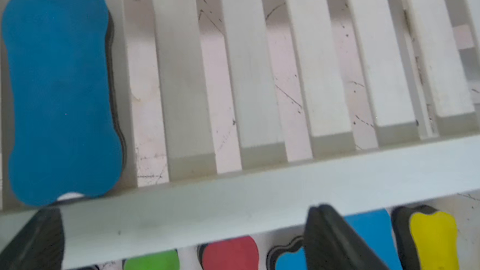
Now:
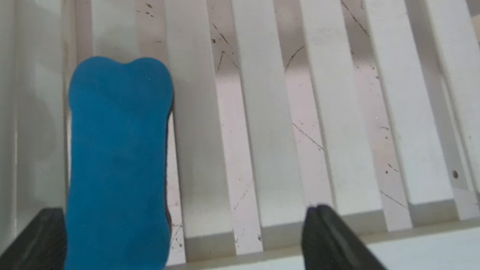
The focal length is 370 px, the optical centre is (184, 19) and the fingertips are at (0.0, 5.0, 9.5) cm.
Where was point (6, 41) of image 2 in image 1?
out of view
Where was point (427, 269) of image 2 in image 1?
[389, 179]
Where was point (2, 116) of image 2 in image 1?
out of view
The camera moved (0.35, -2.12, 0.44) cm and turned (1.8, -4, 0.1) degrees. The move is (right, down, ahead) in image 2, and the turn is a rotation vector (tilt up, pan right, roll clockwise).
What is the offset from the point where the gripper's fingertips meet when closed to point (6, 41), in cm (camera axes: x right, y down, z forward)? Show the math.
In image 1: out of view, so can't triangulate
Depth ≈ 14.6 cm
Right of the camera = (x − centre x) × depth ÷ focal length = (6 − 184) × 14.6 ÷ 370 = -7.0 cm
Down from the camera = (y − centre y) × depth ÷ focal length = (41 − 19) × 14.6 ÷ 370 = 0.9 cm
From the fingertips = (right, down, depth) − fingertips = (-7.0, 0.9, 14.6) − (0.0, 5.0, 9.5) = (-7.0, -4.1, 5.1) cm
Between the fingers? no
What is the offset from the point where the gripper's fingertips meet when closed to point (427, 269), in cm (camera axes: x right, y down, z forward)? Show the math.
In image 1: (389, 179)
Lens distortion: small
Corrected for the turn = (389, 179) rotated by (-1.8, 4, -0.1) degrees = (428, 200)
Disparity in y = 200 − 269 = -69 px
Pixels from centre = 200 − 19 = 181 px
Depth = (focal length × move down − pixels from centre × move ahead) ÷ disparity = (370 × (-2.12) − 181 × 0.44) ÷ (-69) = (-784.4 − 79.64) ÷ (-69) = -864.04 ÷ (-69) = 12.5 cm
Right of the camera ≈ 8.2 cm
Down from the camera ≈ 7.9 cm
From the fingertips = (right, down, depth) − fingertips = (8.2, 7.9, 12.5) − (0.0, 5.0, 9.5) = (8.2, 2.9, 3.0) cm
Between the fingers? no
